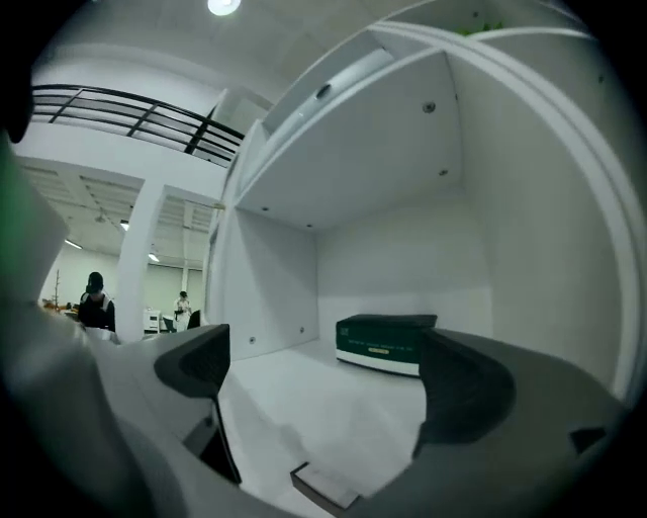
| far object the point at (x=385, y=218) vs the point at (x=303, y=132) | The point at (x=385, y=218). |
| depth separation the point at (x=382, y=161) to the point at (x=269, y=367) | 1in. |
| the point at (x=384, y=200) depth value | 11in. |
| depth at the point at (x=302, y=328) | 14in. |
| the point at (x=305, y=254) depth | 16in. |
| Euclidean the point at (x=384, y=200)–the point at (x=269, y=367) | 15in. |
